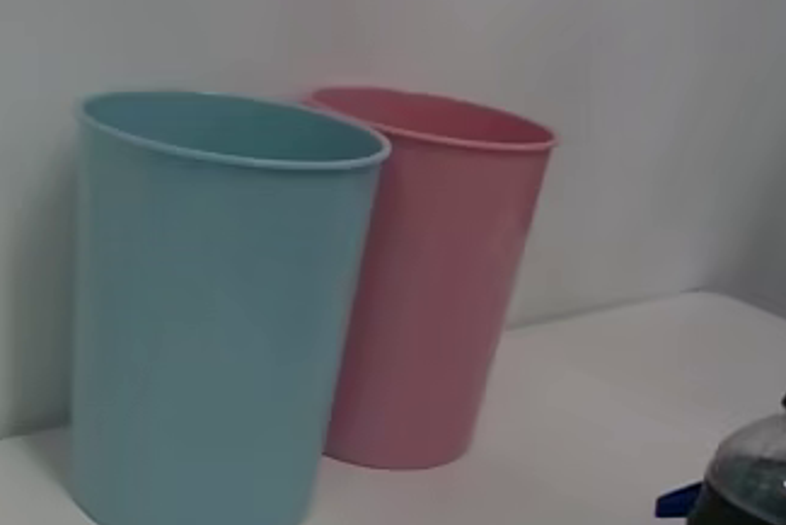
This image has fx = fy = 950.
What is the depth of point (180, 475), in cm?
47.4
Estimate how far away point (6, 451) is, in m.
0.550
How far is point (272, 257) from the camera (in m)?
0.429
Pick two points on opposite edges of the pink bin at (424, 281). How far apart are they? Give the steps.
Real size ≈ 24.9 cm
Opposite edges: (429, 95), (429, 468)
Apparent size = 468 - 95 = 373 px
